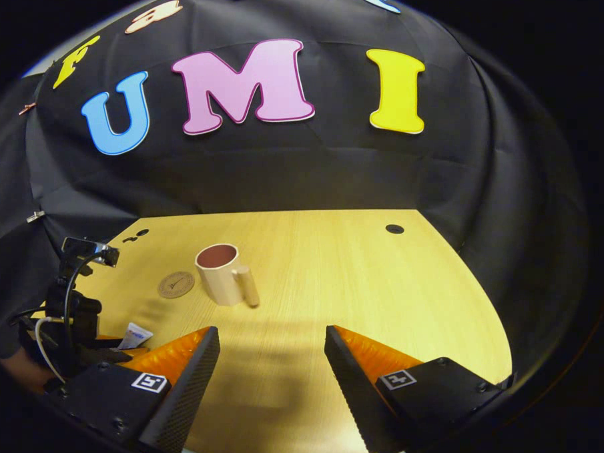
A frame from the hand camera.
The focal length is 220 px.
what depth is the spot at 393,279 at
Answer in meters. 0.363 meters
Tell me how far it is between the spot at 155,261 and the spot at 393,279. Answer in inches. 22.1 inches
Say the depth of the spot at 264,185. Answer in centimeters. 60.4 centimeters
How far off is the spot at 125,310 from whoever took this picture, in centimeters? 29.0 centimeters
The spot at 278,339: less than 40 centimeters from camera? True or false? true
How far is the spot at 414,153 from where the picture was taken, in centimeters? 52.5 centimeters
